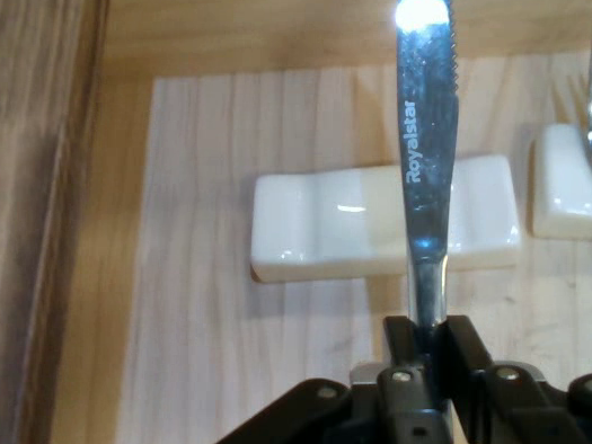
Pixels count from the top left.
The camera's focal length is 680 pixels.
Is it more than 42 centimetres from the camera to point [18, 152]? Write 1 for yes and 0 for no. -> 0
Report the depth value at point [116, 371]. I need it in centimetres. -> 28.7 centimetres.
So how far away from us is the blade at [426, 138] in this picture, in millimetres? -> Its depth is about 172 millimetres.
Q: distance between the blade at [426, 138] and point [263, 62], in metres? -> They're about 0.160 metres apart.
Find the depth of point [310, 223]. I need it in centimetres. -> Approximately 27.3 centimetres.
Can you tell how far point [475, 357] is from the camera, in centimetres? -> The depth is 15.0 centimetres.
